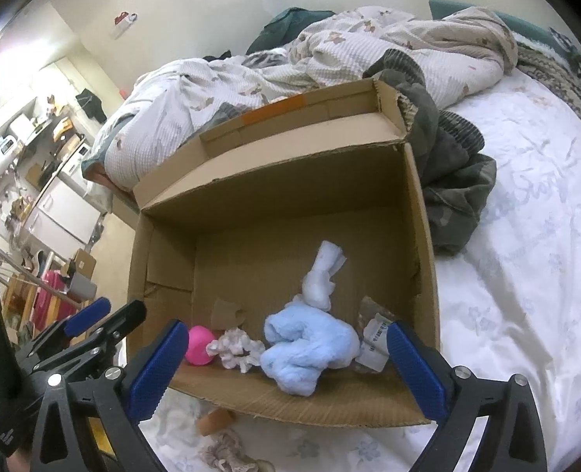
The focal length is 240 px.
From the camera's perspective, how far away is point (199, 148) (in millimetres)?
358

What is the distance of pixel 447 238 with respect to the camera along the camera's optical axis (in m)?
0.203

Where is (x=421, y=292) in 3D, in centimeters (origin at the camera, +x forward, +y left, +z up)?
(14.7, -9.2, -3.8)

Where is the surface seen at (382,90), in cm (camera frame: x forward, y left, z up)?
(22.1, -10.2, 16.7)

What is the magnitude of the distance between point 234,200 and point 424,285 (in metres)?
0.182

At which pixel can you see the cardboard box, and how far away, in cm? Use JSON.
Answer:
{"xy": [167, 265], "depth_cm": 26.9}

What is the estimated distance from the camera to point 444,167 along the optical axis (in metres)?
0.203

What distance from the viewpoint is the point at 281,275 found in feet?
0.848

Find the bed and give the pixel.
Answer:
(525,257)

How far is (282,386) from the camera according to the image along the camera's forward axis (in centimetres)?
15.3

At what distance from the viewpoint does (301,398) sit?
15.3cm

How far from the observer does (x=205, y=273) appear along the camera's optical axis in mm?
303

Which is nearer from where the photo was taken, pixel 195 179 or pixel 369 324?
pixel 369 324

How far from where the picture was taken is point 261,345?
23.6 centimetres

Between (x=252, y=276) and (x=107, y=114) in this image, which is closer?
(x=252, y=276)

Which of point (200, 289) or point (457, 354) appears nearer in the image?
point (457, 354)

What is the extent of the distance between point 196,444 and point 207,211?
28.2 centimetres

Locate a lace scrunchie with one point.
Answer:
(233,462)

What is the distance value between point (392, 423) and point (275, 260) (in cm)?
20.4

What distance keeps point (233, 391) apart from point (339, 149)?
207 mm
